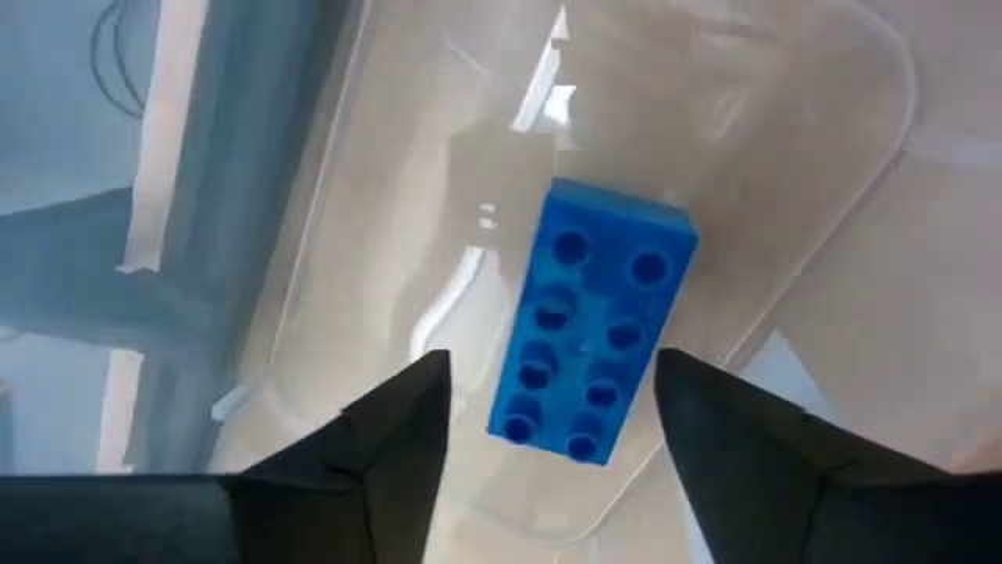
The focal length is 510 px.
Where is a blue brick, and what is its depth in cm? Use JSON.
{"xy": [591, 320], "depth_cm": 10.8}
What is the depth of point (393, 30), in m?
0.117
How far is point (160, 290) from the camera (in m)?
0.138
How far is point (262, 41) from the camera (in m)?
0.107
